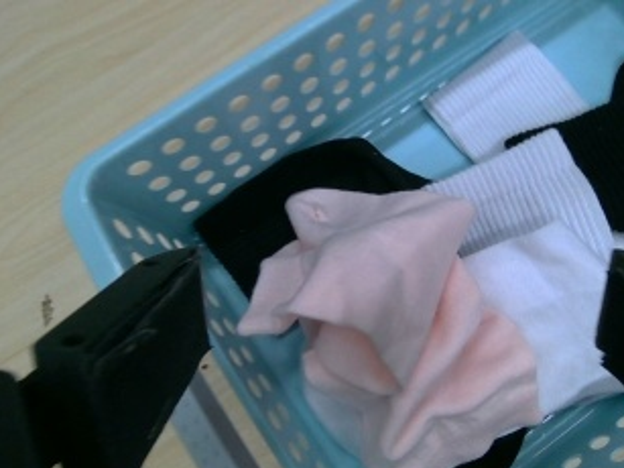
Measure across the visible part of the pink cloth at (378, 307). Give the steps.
Real span ≈ 13.8 cm
Opposite edges: (309, 191), (468, 459)
Span in pixels = √((468 − 309)² + (459 − 191)²) = 312 px
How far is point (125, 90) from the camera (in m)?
0.25
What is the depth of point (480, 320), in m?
0.19
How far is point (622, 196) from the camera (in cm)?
20.2
